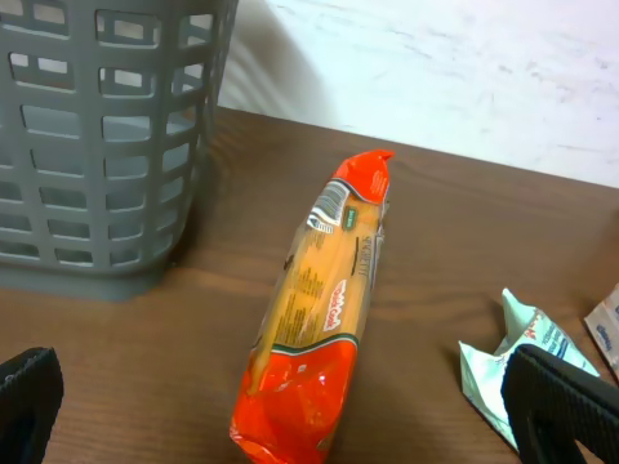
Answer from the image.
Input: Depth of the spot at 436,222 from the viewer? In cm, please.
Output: Approximately 47.0 cm.
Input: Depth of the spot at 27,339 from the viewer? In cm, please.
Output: Approximately 24.6 cm.
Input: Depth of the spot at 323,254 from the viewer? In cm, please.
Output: Approximately 30.9 cm.
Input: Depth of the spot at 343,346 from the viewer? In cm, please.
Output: Approximately 21.8 cm.
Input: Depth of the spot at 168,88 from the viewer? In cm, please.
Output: Approximately 18.6 cm.
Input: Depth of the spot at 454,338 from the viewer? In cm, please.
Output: Approximately 33.6 cm.
